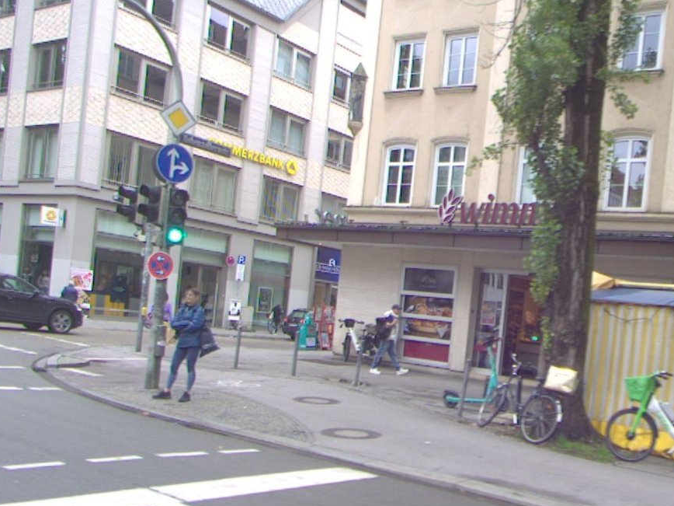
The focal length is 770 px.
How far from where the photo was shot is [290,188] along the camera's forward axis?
41507 millimetres

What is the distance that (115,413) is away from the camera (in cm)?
1065

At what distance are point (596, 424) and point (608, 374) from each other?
2.49ft

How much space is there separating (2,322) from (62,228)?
11.4 m

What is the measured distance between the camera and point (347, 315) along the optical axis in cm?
2274

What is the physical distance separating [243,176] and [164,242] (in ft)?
17.1

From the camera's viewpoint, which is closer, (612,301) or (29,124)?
(612,301)

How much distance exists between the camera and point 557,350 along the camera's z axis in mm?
10449

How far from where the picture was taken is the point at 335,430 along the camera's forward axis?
10.1 meters

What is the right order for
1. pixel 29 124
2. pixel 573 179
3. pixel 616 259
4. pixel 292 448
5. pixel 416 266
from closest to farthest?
pixel 292 448, pixel 573 179, pixel 616 259, pixel 416 266, pixel 29 124

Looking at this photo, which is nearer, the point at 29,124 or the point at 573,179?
the point at 573,179

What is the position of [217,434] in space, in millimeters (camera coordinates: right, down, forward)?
(-1437, 2176, 9856)

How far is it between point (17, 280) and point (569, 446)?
102ft

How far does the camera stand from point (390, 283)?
71.4 feet

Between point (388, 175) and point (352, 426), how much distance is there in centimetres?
1290

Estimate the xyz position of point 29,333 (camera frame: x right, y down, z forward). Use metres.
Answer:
(-8.38, 2.28, 23.67)

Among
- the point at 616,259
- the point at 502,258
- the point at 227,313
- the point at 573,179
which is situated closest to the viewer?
the point at 573,179

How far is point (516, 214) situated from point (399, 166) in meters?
5.40

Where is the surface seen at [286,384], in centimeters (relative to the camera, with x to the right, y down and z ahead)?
(-93, 240, 1496)

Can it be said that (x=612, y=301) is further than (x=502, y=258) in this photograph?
No

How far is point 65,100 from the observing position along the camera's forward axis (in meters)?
34.5

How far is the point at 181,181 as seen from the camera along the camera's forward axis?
519 inches

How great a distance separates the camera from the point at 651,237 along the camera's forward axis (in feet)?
50.1
